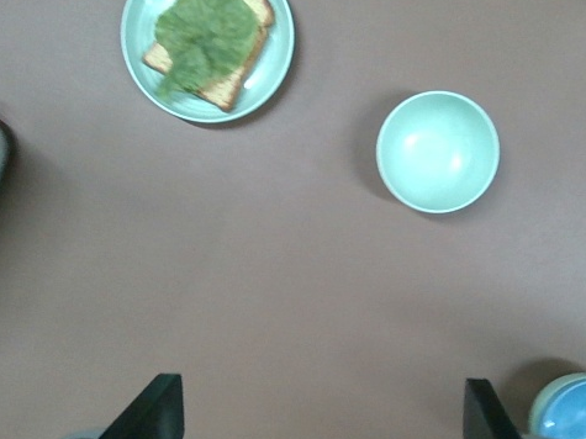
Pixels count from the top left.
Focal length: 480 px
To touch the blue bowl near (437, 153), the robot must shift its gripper 10.9 centimetres right, 11.0 centimetres up and 41.9 centimetres forward.
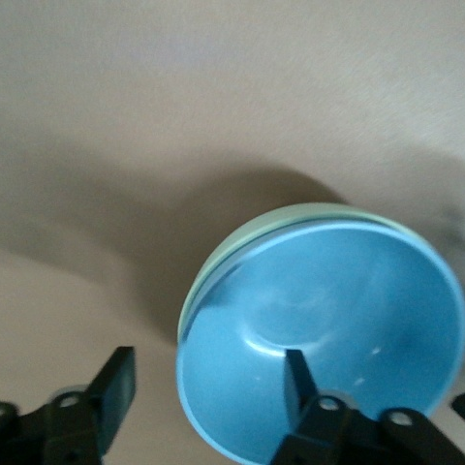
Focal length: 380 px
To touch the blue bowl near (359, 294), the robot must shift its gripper 8.4 centimetres right, 2.4 centimetres up and 5.5 centimetres forward.
